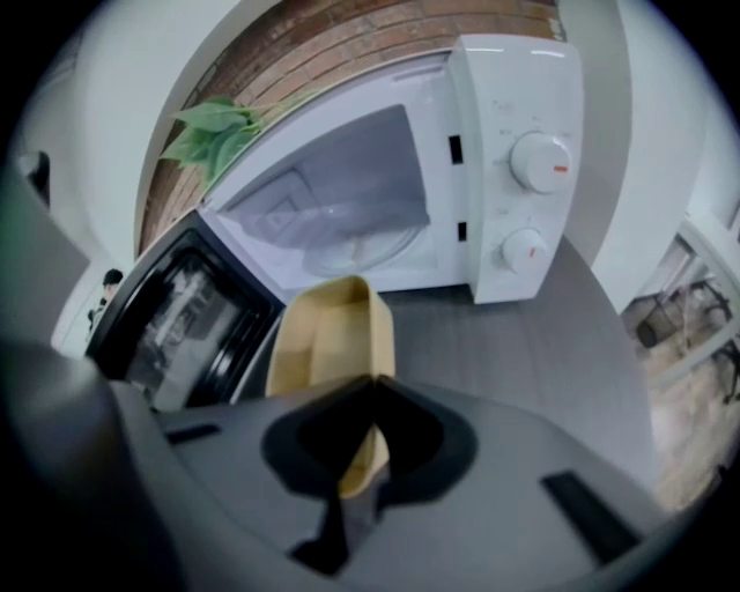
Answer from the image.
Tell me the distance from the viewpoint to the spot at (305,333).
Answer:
It's roughly 17.5 centimeters from the lens.
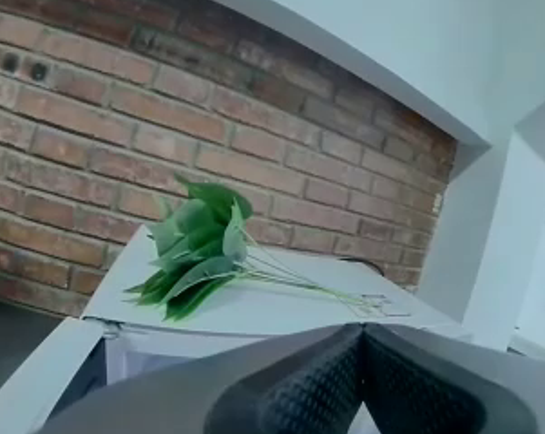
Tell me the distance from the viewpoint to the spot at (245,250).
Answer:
It's roughly 27.6 centimeters from the lens.
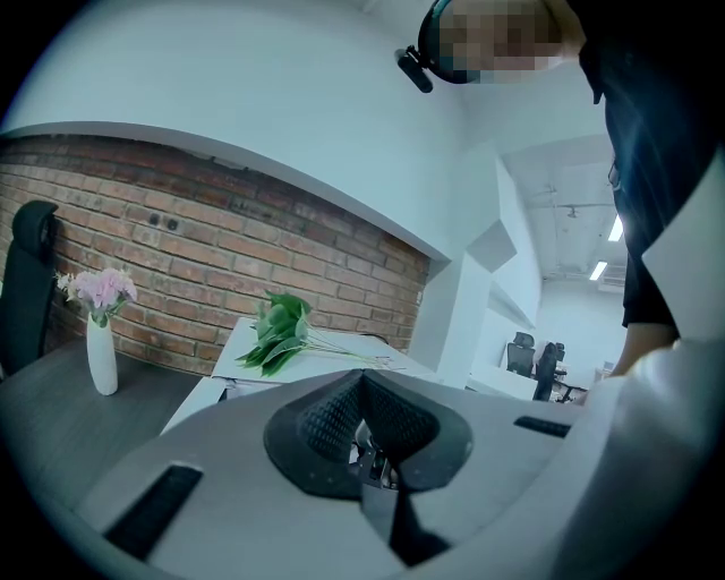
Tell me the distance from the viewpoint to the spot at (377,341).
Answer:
It's roughly 53.5 centimeters from the lens.
